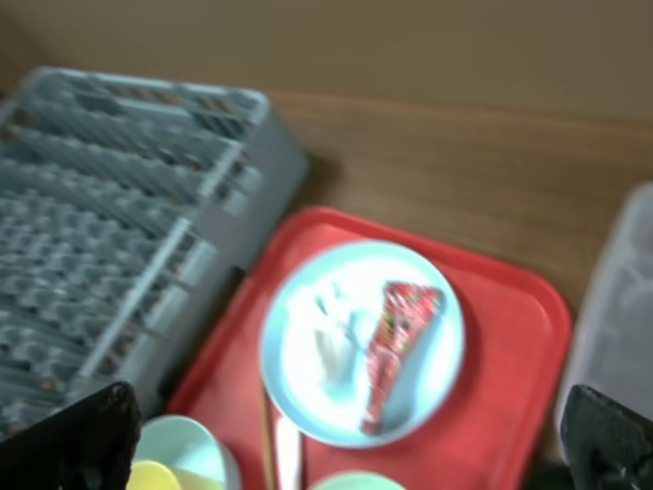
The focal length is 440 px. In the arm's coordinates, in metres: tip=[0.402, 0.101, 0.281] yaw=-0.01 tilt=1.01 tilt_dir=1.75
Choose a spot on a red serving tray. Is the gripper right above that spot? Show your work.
Red serving tray: at (468, 449)
Spot straight below the gripper: (459, 483)
Offset right in the image ≈ 0.010 m
Offset up in the image ≈ 0.023 m
Image right, in the arm's axes = (cos(yaw), sin(yaw)) = (cos(-0.01), sin(-0.01)) = (1.000, -0.010)
Image up, in the arm's axes = (-sin(yaw), cos(yaw)) = (0.010, 1.000)
Move = offset right × image right + offset up × image up = 0.010 × (1.000, -0.010) + 0.023 × (0.010, 1.000) = (0.010, 0.023) m
Target = tip + move = (0.402, 0.101) + (0.010, 0.023) = (0.412, 0.124) m
Distance to move = √(0.010² + 0.023²) = 0.025 m
Lined up (within 0.02 m)? 0.025 ≥ 0.02, so no
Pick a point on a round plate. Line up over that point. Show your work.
Round plate: at (359, 264)
Spot straight below the gripper: (459, 483)
Offset right in the image ≈ -0.072 m
Offset up in the image ≈ 0.189 m
Image right, in the arm's axes = (cos(yaw), sin(yaw)) = (cos(-0.01), sin(-0.01)) = (1.000, -0.010)
Image up, in the arm's axes = (-sin(yaw), cos(yaw)) = (0.010, 1.000)
Move = offset right × image right + offset up × image up = -0.072 × (1.000, -0.010) + 0.189 × (0.010, 1.000) = (-0.070, 0.190) m
Target = tip + move = (0.402, 0.101) + (-0.070, 0.190) = (0.332, 0.291) m
Distance to move = √((-0.070)² + 0.190²) = 0.202 m
Lined up to begin with (within 0.02 m)? 0.202 ≥ 0.02, so no
